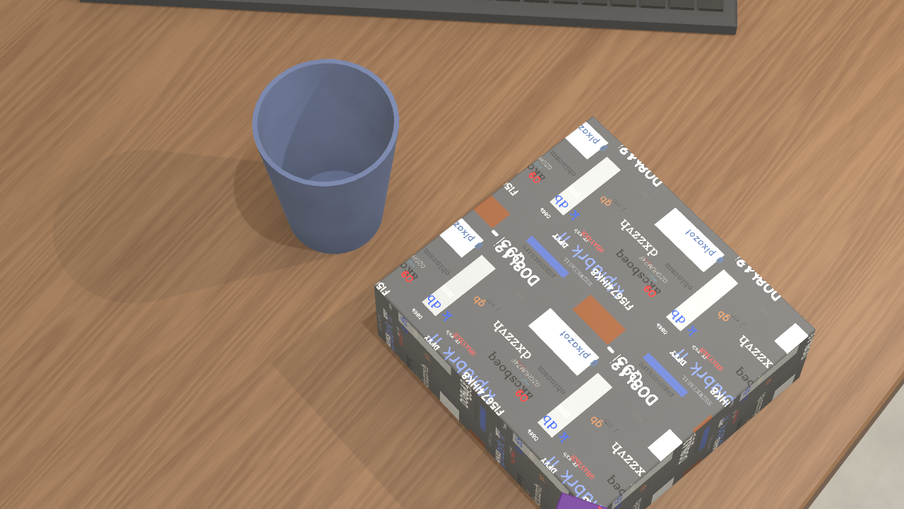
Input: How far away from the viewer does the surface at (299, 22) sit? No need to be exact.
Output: Approximately 1.4 m.
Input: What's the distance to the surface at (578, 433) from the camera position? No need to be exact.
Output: Approximately 1.2 m.
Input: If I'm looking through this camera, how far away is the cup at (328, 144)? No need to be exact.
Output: Approximately 1.4 m.
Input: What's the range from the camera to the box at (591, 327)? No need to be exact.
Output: Approximately 1.3 m.
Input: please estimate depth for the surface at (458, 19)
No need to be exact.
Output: Approximately 1.4 m.
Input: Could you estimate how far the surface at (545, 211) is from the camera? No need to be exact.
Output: Approximately 1.3 m.
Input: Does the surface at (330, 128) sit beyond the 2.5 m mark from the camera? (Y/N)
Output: N.
